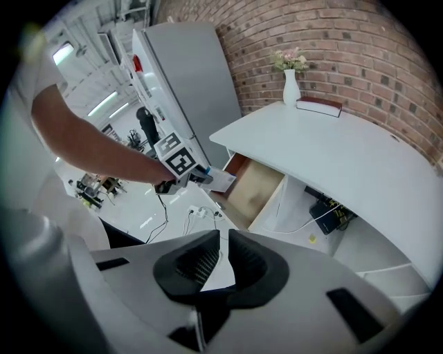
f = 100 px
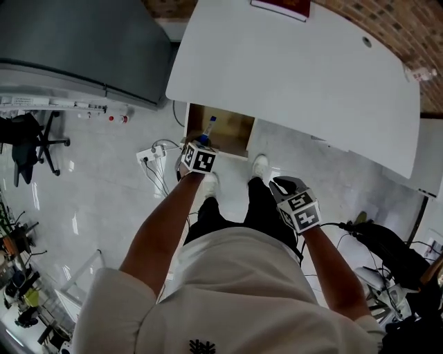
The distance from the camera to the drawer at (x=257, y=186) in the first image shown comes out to 21.2in.
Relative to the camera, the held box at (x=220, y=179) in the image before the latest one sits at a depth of 15.5in.
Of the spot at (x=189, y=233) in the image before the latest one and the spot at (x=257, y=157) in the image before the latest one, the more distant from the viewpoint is the spot at (x=189, y=233) in the image before the latest one.
